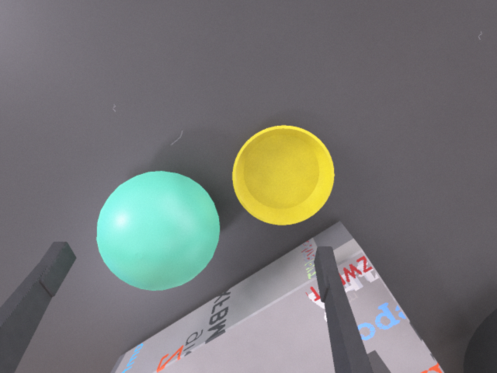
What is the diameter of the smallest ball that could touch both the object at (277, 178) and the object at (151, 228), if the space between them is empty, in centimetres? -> 1.3 cm
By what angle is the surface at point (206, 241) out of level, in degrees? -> 62 degrees
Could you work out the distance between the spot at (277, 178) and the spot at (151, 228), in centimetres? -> 7.5 cm
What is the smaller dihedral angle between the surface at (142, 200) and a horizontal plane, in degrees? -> 49 degrees
